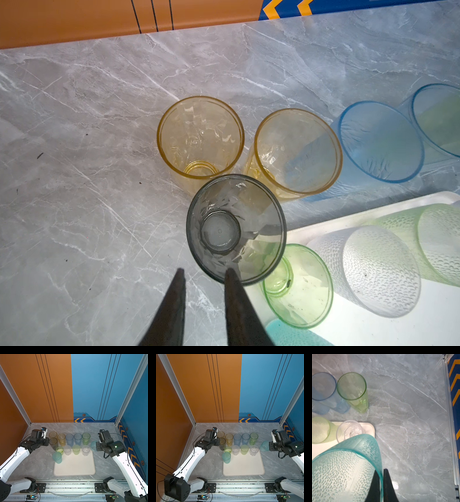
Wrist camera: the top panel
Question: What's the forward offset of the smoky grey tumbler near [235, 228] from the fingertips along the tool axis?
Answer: 0.153 m

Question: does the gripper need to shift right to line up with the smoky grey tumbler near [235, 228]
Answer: yes

